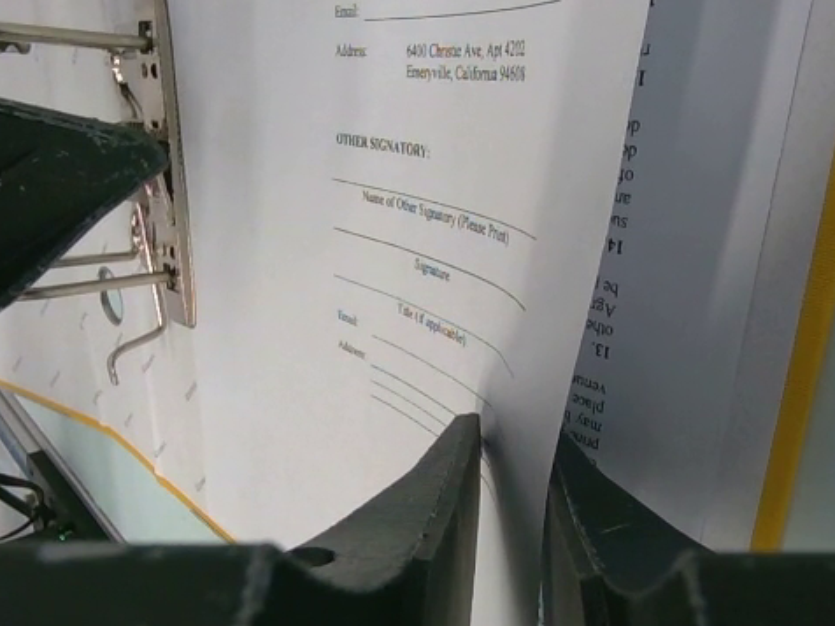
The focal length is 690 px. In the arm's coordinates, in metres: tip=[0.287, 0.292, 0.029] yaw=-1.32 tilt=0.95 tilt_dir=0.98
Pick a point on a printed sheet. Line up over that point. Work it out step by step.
Printed sheet: pixel (435, 156)
Going straight down, the gripper lands at: (518, 424)
Error right in the picture ~ -0.025 m
Error up in the picture ~ 0.058 m
Picture right, in the arm's axes = (cos(yaw), sin(yaw)) = (cos(-1.32), sin(-1.32)) = (0.248, -0.969)
Picture up, in the arm's axes = (-sin(yaw), cos(yaw)) = (0.969, 0.248)
Move = error right * picture right + error up * picture up = -0.025 * (0.248, -0.969) + 0.058 * (0.969, 0.248) = (0.050, 0.039) m
Target = tip + move = (0.287, 0.292) + (0.050, 0.039) = (0.337, 0.331) m
Distance to move = sqrt(0.050**2 + 0.039**2) = 0.063 m
Lined up before the move (within 0.02 m)? 0.063 >= 0.02, so no
